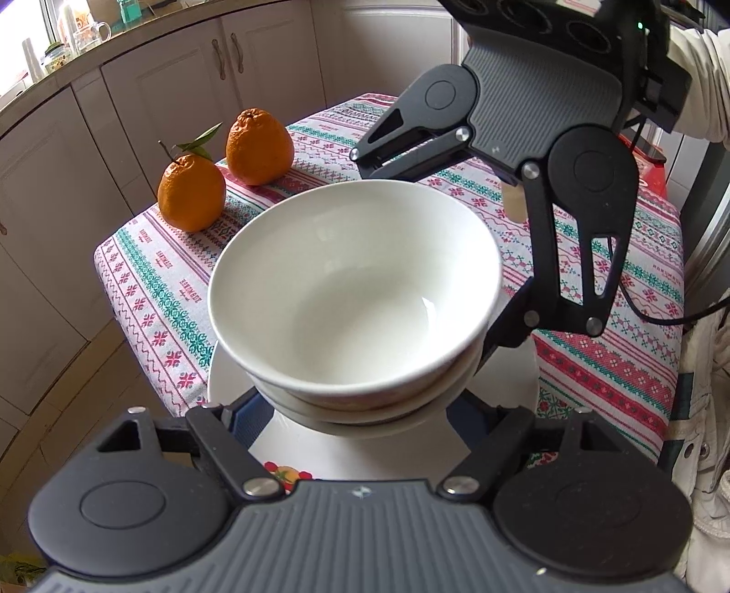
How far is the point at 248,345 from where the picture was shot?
0.114 meters

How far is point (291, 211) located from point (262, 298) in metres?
0.043

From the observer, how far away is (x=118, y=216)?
767 millimetres

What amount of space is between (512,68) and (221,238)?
29.9 centimetres

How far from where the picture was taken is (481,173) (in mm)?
363

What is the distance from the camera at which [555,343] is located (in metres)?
0.220

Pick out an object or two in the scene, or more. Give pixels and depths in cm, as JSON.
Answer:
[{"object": "flat white round plate", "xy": [365, 456], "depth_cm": 17.5}]

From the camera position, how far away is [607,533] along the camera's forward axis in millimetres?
37

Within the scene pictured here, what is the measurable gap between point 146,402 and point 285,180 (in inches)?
32.48

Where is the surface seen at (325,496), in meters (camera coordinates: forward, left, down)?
(0.056, 0.007, 0.035)

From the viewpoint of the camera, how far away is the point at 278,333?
0.142 meters

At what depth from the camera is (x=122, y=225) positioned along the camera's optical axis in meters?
0.790

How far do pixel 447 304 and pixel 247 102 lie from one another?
43.44 inches

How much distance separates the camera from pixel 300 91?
105.4cm

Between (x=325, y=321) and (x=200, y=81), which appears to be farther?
(x=200, y=81)

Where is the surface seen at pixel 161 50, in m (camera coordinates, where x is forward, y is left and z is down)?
(0.597, 0.541, -0.691)

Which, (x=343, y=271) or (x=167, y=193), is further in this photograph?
(x=167, y=193)

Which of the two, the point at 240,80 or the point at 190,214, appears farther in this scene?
the point at 240,80
